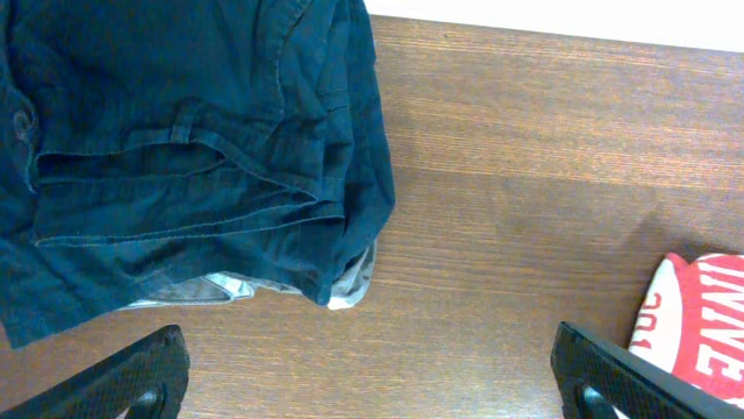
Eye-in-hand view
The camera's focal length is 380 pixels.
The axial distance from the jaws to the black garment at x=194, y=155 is 0.177 m.
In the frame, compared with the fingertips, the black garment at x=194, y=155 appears higher.
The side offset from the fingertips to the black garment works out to 0.122 m to the left.
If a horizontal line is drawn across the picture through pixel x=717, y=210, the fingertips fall below it.
